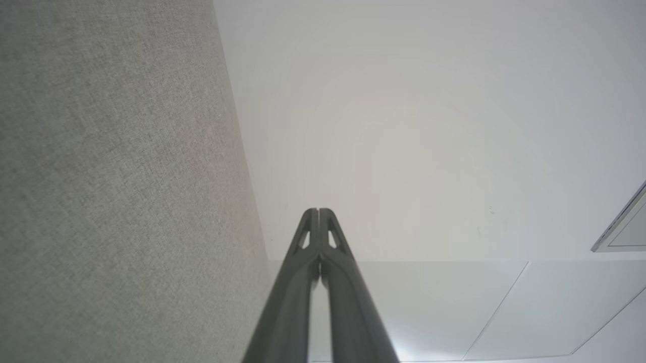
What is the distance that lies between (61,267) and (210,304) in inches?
6.34

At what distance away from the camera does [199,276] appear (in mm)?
229

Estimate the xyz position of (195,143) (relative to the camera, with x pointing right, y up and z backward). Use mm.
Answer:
(-119, 30, -232)

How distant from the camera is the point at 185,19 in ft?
0.74

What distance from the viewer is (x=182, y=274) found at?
20.5cm

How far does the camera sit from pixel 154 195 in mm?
176

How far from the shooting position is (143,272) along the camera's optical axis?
164mm

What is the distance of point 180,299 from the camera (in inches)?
7.93

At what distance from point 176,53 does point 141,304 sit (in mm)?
198

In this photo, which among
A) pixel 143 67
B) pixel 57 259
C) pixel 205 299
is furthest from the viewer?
pixel 205 299

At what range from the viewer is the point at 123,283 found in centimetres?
14.9

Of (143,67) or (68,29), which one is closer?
(68,29)

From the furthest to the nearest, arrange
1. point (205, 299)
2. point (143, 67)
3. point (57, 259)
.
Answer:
point (205, 299) > point (143, 67) > point (57, 259)

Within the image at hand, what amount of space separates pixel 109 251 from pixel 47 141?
0.07 m

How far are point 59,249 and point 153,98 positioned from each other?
11.3 cm

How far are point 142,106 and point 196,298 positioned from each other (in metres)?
0.17

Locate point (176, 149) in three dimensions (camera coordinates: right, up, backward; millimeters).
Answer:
(-120, 21, -203)

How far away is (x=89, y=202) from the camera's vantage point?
12.9cm

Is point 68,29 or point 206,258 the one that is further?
point 206,258

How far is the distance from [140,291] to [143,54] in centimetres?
16.3

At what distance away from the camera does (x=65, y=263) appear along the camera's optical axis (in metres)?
0.12

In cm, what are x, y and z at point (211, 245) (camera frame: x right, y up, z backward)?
(-11.3, -7.3, -25.4)

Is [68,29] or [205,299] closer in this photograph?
[68,29]
